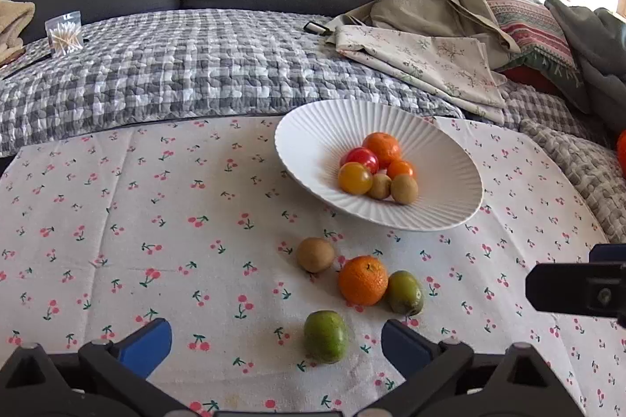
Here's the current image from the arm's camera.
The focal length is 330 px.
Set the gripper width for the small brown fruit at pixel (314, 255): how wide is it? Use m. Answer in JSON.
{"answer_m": 0.028}
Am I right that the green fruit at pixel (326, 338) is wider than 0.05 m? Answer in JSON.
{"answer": false}
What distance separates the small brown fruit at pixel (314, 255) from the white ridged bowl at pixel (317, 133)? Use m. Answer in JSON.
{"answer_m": 0.162}
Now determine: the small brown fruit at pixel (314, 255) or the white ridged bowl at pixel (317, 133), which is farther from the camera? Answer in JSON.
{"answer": "white ridged bowl"}
